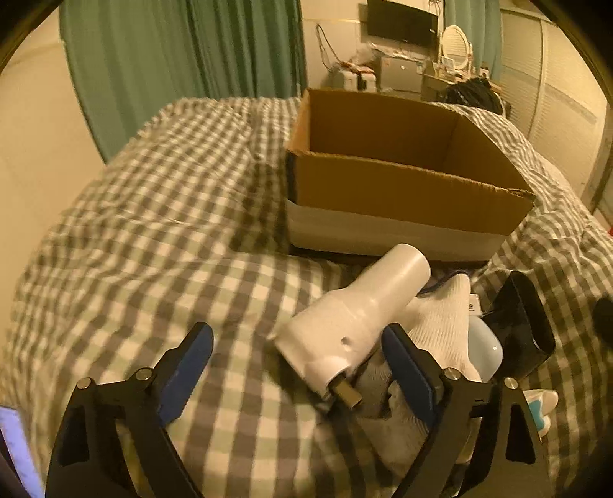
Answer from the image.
camera-to-spot at pixel <327, 397> distance:
9.8 centimeters.
range the spot at pixel <327, 397> to the spot at pixel <116, 192>:
23.0 centimeters.
distance between the spot at pixel <175, 195> and the spot at pixel <442, 274>:
25.8 centimeters.
lens-to-spot at pixel <217, 69> distance:
147.9 centimeters.
